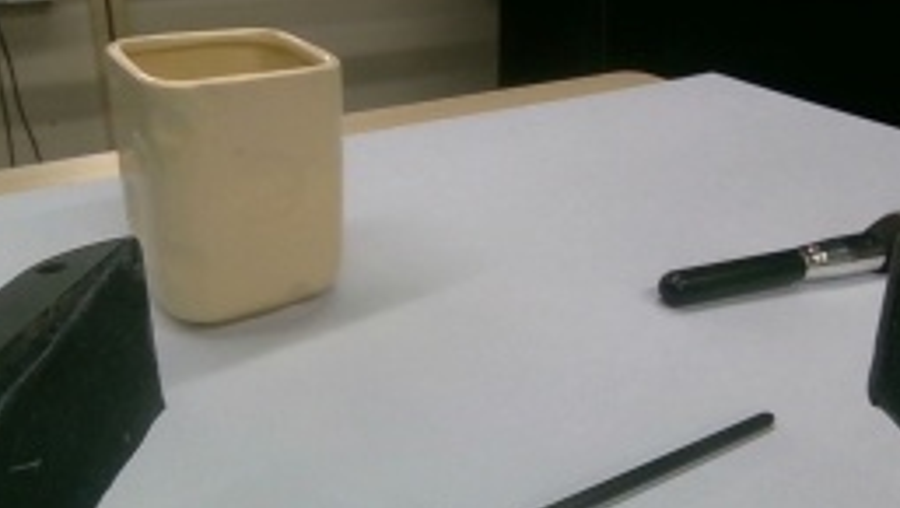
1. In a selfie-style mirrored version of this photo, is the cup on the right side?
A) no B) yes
B)
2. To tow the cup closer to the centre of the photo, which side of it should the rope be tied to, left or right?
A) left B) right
B)
